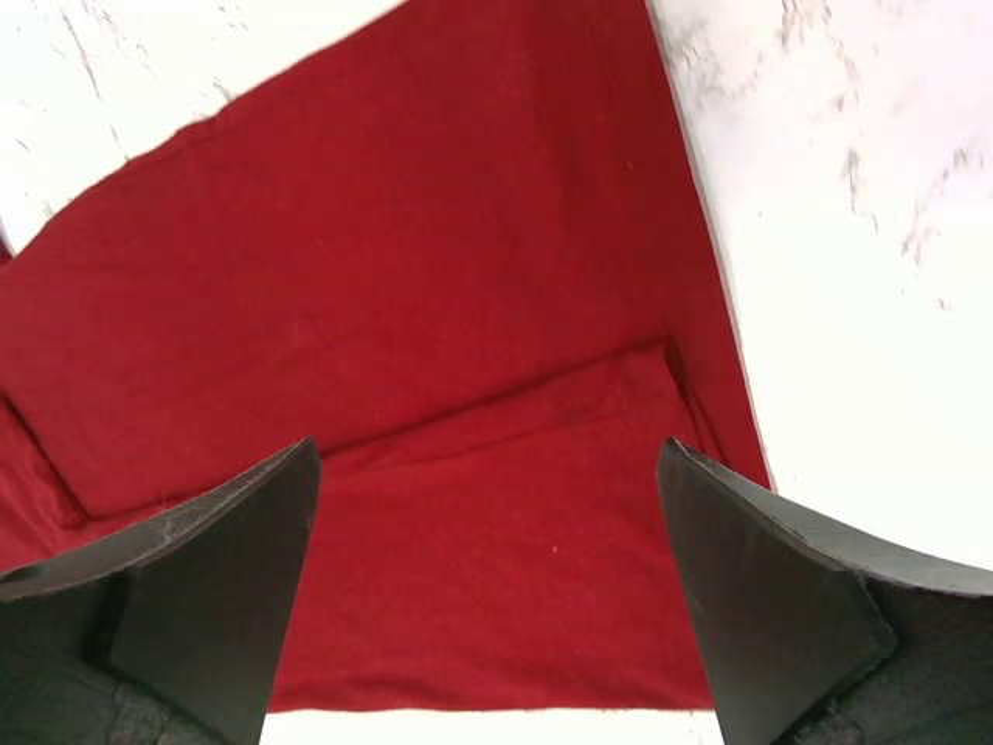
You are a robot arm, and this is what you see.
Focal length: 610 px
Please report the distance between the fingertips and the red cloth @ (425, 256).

0.142 m.

